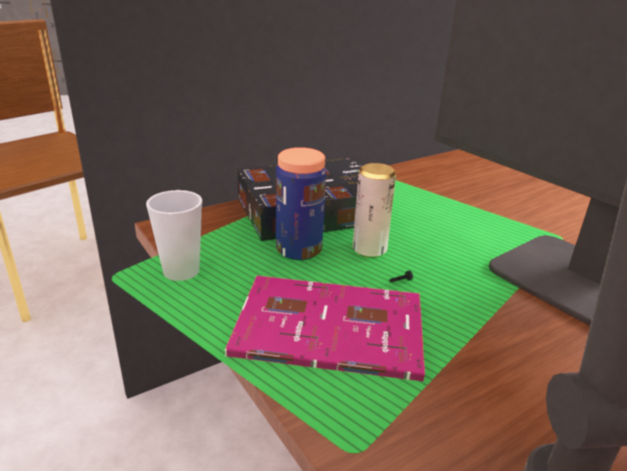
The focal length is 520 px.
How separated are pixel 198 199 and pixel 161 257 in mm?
93

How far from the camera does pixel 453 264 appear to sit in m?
0.777

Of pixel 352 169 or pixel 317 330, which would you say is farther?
pixel 352 169

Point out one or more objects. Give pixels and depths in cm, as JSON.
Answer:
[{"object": "can", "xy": [373, 209], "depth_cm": 74.3}, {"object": "book", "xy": [331, 328], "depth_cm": 62.1}, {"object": "jar", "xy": [300, 202], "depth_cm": 72.0}, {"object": "cup", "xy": [177, 231], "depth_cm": 67.0}]

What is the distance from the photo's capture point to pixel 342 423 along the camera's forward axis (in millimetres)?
512

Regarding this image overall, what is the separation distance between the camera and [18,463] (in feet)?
4.086

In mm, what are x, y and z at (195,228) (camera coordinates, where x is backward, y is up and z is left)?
(-685, 10, 155)

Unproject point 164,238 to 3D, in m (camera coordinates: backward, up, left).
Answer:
(-0.676, -0.004, 0.194)

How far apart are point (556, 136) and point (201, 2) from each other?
30.17 inches

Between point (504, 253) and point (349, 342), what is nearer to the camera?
point (349, 342)

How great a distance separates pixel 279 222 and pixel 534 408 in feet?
1.321

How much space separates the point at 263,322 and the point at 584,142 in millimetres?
475

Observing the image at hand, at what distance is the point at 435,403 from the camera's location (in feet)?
1.771

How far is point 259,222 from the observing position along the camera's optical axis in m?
0.806

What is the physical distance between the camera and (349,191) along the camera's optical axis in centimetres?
84.9

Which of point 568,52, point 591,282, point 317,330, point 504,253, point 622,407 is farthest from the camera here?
point 504,253

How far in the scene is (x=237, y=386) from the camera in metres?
1.487

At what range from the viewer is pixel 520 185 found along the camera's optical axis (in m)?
1.054
